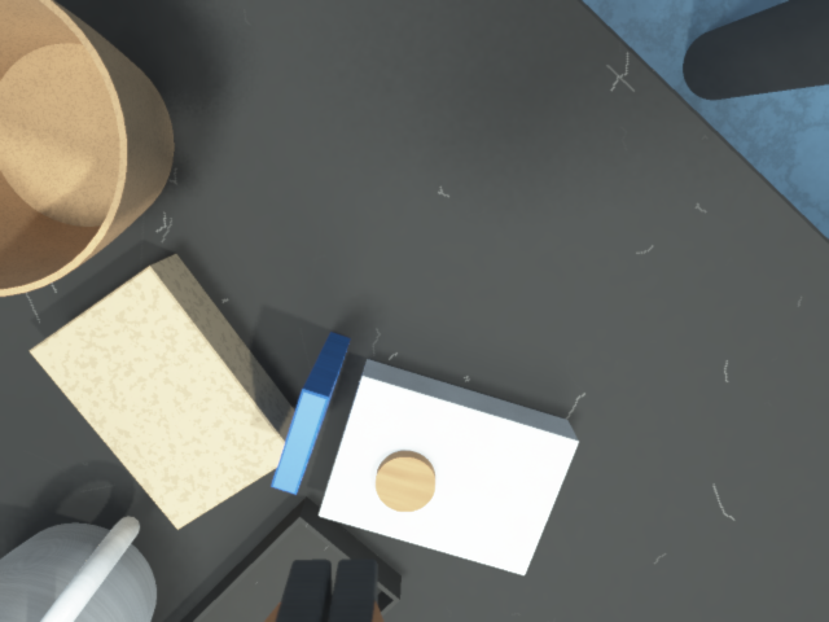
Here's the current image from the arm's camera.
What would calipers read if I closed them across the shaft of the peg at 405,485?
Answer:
Approximately 2.7 cm
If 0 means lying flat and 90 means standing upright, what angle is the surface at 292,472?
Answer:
Approximately 0°
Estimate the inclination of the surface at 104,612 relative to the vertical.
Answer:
Approximately 3°
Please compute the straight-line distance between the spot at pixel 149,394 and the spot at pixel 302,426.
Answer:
Approximately 8.5 cm
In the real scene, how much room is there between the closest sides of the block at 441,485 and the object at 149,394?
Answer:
Approximately 1.7 cm
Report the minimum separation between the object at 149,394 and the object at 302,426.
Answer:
Approximately 0.4 cm
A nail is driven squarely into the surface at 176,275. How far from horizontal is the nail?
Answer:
Approximately 0°
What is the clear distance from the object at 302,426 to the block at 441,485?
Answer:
Approximately 1.0 cm
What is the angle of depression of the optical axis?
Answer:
Approximately 76°
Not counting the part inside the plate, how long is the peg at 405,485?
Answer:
Approximately 0.7 cm
